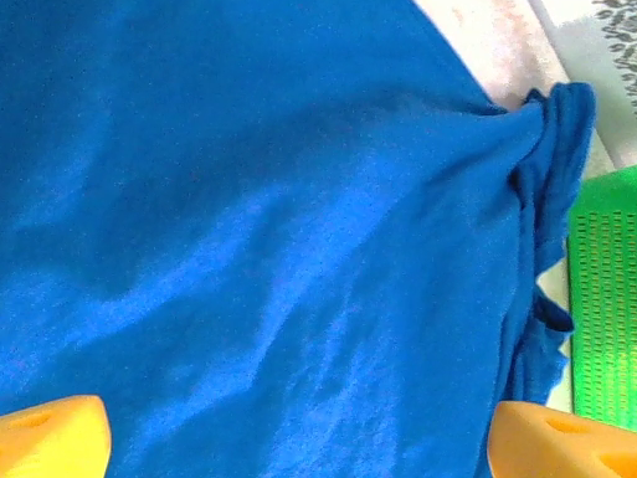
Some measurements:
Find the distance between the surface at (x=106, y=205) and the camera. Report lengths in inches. 7.1 inches
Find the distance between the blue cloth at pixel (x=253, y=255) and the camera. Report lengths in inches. 8.9 inches
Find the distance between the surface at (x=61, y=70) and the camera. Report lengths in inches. 6.7 inches
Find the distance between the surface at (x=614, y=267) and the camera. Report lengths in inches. 20.7 inches
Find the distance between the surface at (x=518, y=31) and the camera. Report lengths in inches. 19.0 inches
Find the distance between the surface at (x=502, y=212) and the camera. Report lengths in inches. 15.3 inches
